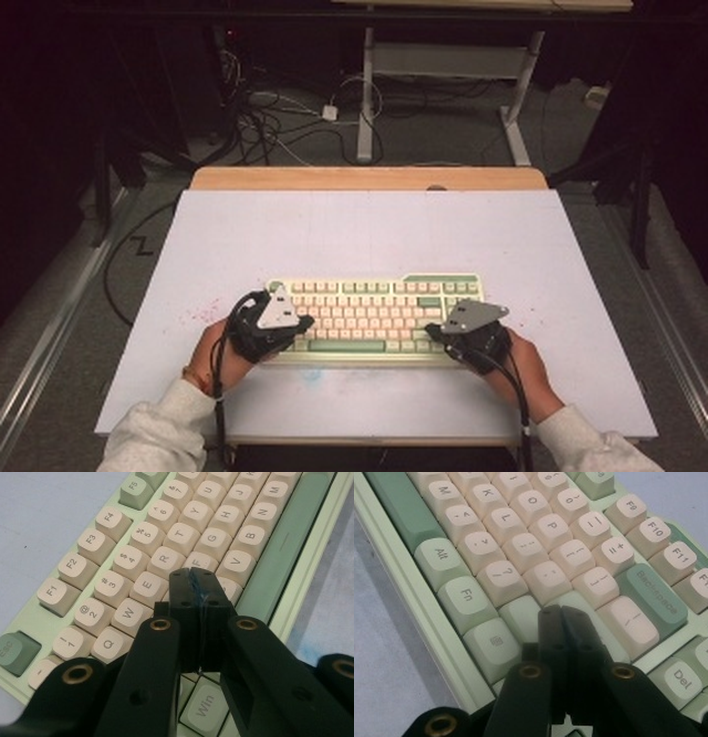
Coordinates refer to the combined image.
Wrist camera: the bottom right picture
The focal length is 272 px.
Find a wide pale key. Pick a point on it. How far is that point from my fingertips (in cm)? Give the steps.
Where the fingertips would meet: pixel (560, 642), depth ≈ 11.2 cm
Wide pale key: pixel (627, 619), depth ≈ 11.9 cm
Forward = object depth − fingertip depth = 11.9 − 11.2 = 0.7 cm
Right of the fingertips ≈ 3.0 cm
Down from the fingertips ≈ -1.0 cm
Distance = √(forward² + right² + down²) = √(0.7² + 3.0² + (-1.0)²) = 3.2 cm
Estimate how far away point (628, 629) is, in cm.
11.7
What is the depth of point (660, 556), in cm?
13.7
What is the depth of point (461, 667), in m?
0.104
